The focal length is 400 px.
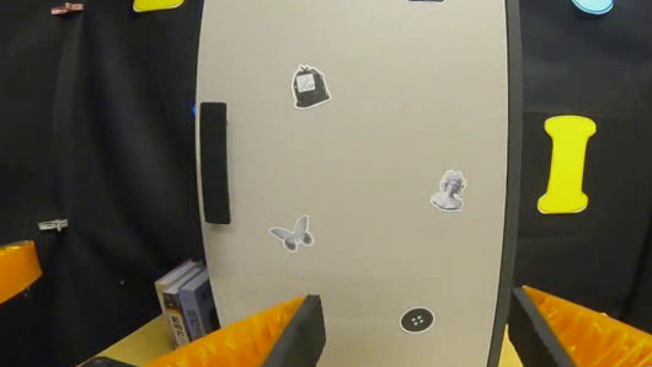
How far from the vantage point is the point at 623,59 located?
0.823 m

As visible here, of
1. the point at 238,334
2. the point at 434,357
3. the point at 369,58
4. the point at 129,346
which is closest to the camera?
the point at 238,334

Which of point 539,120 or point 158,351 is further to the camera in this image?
point 539,120

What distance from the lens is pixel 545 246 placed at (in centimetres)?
99.5

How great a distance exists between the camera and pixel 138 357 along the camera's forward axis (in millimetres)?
644

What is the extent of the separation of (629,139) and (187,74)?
3.978ft

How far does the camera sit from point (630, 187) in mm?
892

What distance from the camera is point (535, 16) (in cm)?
83.8

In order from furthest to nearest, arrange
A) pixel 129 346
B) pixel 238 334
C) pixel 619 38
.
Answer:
1. pixel 619 38
2. pixel 129 346
3. pixel 238 334

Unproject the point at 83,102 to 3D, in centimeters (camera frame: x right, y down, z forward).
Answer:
(-66.9, -20.4, 90.1)

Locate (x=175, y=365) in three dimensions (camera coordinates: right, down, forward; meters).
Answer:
(-0.048, 0.063, 0.102)

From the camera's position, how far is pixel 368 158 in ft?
1.173

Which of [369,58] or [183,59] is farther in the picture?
[183,59]

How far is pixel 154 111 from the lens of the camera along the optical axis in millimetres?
943

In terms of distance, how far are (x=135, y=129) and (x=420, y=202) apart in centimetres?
83.1

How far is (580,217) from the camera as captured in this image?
0.951m

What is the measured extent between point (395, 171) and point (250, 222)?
0.147 m

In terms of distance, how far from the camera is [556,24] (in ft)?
2.738

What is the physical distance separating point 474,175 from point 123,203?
0.938 metres

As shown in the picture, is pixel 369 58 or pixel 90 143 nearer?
pixel 369 58

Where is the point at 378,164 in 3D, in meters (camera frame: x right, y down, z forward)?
(0.048, -0.020, 0.359)

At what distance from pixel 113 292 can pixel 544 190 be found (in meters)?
1.272

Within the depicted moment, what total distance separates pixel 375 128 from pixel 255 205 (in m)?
0.138
